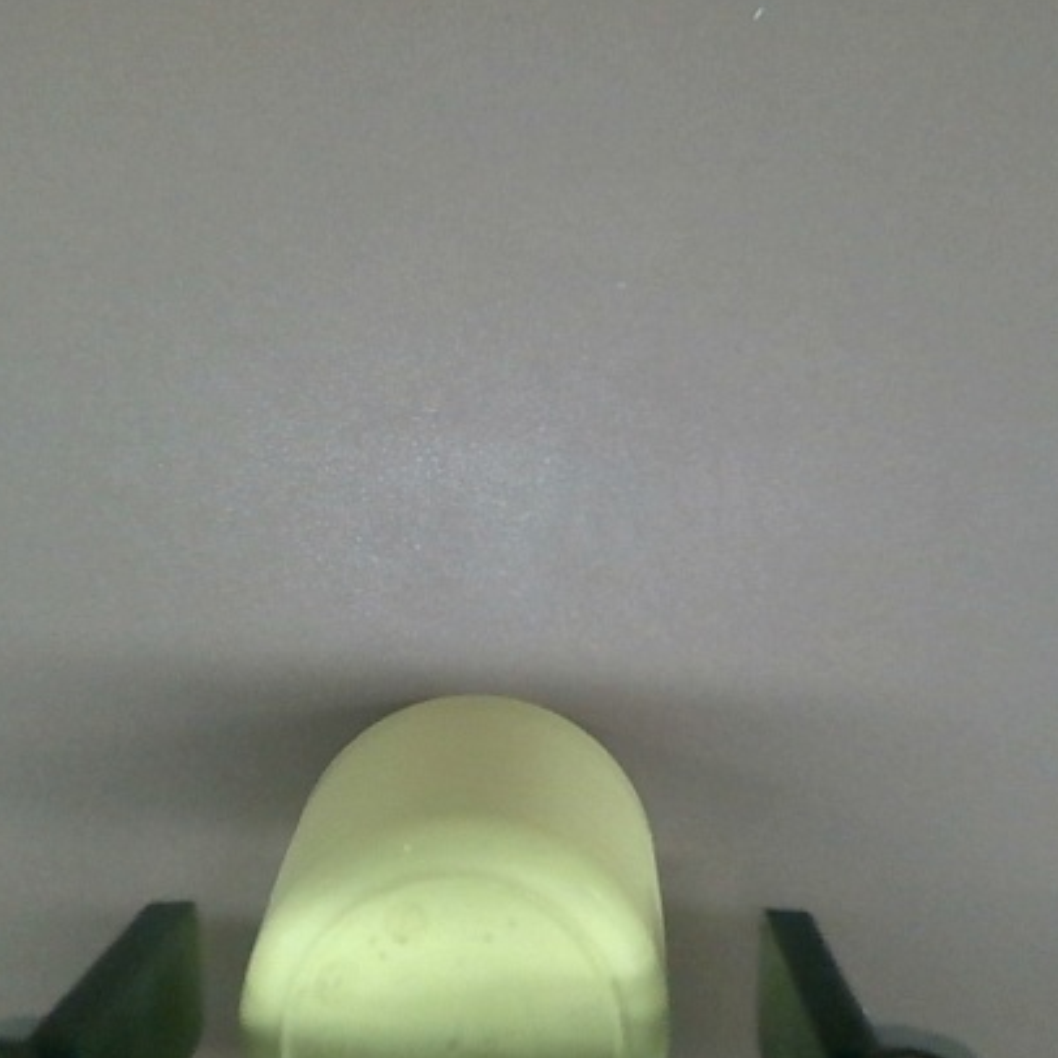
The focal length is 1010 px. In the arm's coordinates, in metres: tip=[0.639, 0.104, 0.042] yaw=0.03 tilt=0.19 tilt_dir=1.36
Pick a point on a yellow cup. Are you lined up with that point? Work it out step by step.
Yellow cup: at (454, 991)
Going straight down, the gripper lands at: (490, 939)
Offset right in the image: about -0.004 m
Offset up in the image: about 0.004 m
Image right, in the arm's axes = (cos(yaw), sin(yaw)) = (cos(0.03), sin(0.03)) = (1.000, 0.030)
Image up, in the arm's axes = (-sin(yaw), cos(yaw)) = (-0.030, 1.000)
Move = offset right * image right + offset up * image up = -0.004 * (1.000, 0.030) + 0.004 * (-0.030, 1.000) = (-0.004, 0.004) m
Target = tip + move = (0.639, 0.104) + (-0.004, 0.004) = (0.635, 0.108) m
Distance to move = sqrt((-0.004)^2 + 0.004^2) = 0.006 m
Lined up (within 0.02 m)? 0.006 < 0.02, so yes
